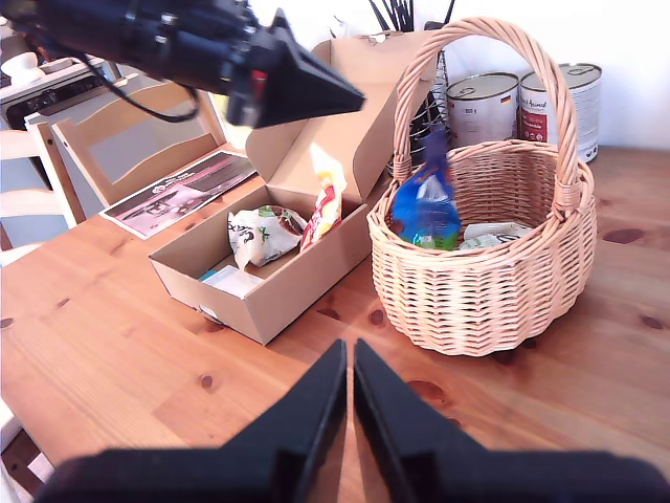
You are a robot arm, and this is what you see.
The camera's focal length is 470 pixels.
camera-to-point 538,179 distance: 494 mm
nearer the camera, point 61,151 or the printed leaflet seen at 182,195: the printed leaflet seen at 182,195
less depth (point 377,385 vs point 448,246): point 377,385
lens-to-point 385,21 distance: 750 mm
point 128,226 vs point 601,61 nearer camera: point 601,61
